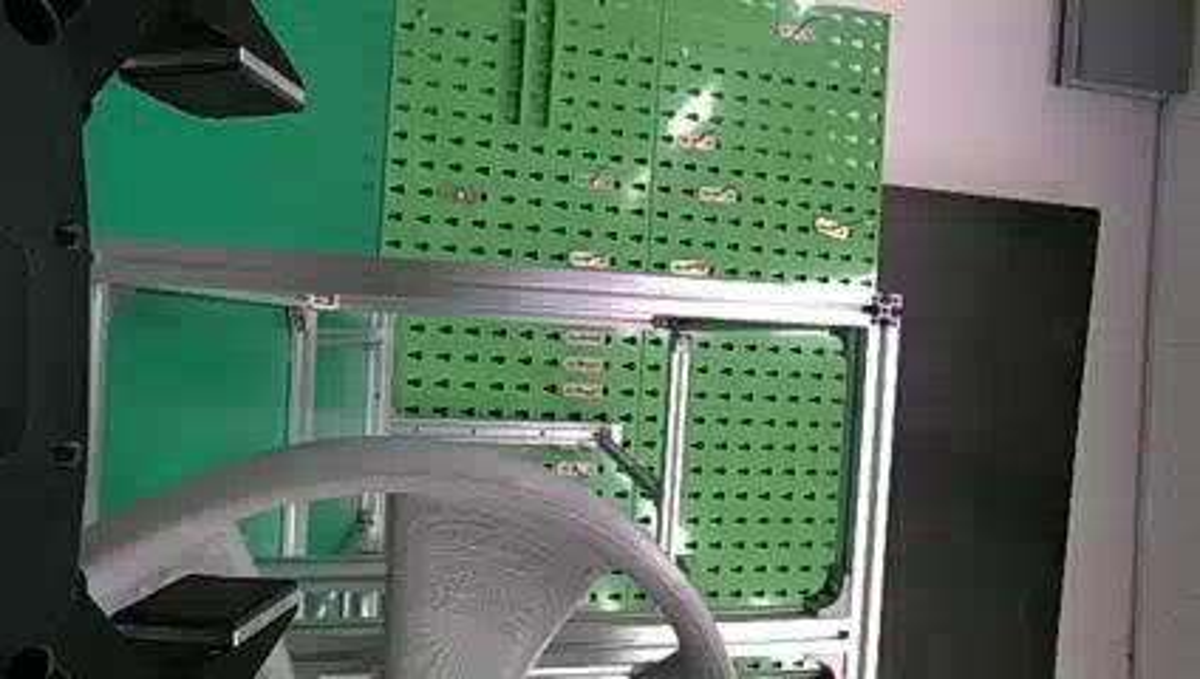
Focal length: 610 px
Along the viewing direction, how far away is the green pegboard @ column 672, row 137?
1201 mm.

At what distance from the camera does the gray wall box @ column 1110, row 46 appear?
1511 mm.

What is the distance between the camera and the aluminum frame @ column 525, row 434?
1120 mm.

